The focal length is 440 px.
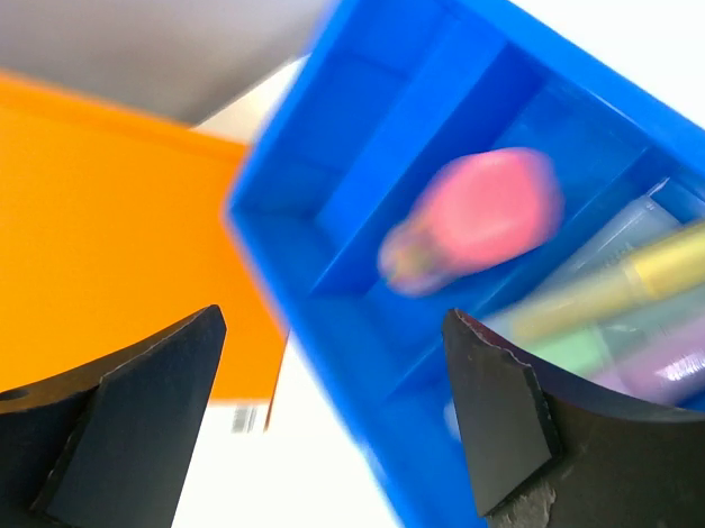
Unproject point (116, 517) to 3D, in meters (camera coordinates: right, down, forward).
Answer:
(-0.046, 0.049, 0.084)

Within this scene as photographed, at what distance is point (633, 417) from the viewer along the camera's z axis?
0.195 ft

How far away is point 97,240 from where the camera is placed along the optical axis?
30.8 cm

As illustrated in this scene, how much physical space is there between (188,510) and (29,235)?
371 millimetres

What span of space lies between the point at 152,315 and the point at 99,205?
92 millimetres

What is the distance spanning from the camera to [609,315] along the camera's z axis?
0.219 m

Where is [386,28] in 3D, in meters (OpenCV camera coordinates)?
(0.021, -0.146, 0.273)

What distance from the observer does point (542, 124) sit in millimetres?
265

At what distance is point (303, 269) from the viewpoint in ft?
1.007

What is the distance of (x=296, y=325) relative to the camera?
0.269 m

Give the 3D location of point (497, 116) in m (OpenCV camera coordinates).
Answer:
(0.085, -0.086, 0.257)

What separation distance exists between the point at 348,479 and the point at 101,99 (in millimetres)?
441

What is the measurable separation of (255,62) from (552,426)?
0.427 meters

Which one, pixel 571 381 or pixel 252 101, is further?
pixel 252 101

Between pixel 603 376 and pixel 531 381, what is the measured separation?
157mm

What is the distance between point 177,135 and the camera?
313 millimetres

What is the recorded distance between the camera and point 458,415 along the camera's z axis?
13.1 centimetres

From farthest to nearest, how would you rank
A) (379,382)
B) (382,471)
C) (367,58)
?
(367,58) > (379,382) > (382,471)

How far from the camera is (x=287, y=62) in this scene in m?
0.421

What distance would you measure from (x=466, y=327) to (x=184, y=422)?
0.267 feet

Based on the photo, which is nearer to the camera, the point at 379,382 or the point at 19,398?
the point at 19,398

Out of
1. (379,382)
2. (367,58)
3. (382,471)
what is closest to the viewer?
(382,471)

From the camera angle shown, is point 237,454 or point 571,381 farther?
point 237,454
